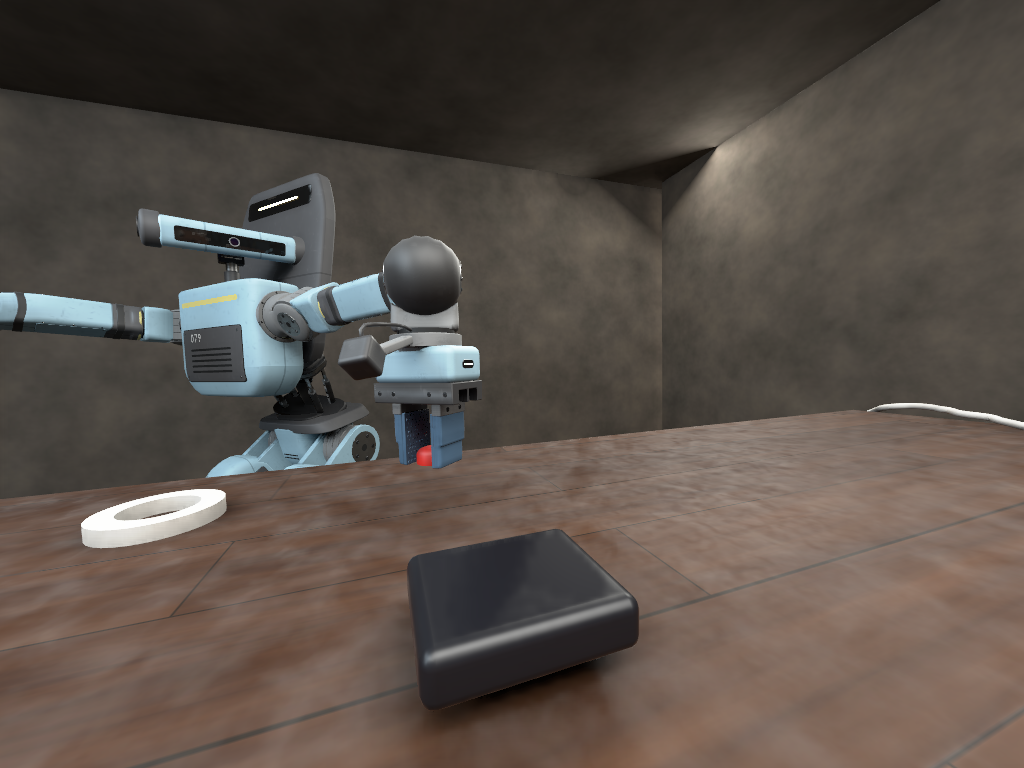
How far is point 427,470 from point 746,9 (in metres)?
2.337

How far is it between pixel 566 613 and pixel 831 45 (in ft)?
9.339

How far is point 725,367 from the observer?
2680mm

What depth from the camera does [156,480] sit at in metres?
2.237

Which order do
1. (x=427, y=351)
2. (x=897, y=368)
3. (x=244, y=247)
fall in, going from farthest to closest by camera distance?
(x=897, y=368), (x=244, y=247), (x=427, y=351)

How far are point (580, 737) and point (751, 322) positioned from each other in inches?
111.93

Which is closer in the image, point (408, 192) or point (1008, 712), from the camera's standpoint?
point (1008, 712)

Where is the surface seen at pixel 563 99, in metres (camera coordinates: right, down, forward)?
(0.296, -1.637, 2.138)

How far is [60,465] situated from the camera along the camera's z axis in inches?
82.37

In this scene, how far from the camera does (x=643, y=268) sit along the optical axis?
3294 millimetres

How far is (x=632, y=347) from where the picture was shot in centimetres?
329.7

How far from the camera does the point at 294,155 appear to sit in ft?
7.831

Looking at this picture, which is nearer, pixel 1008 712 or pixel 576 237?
pixel 1008 712

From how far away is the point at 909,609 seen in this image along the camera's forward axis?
252 mm

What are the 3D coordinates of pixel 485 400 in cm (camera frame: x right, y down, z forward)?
(-20.6, 12.8, 288.1)

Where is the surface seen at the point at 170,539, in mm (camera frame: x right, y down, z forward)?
(-354, 161, 386)

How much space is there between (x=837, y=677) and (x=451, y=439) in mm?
303

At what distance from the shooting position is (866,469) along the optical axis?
21.78 inches

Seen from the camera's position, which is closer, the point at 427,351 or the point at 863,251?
the point at 427,351

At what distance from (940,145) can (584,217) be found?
1.964m

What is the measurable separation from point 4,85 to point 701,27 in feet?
11.483

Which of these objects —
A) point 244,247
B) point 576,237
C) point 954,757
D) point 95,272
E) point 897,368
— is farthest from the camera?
point 576,237

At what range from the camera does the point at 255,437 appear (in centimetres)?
239.3
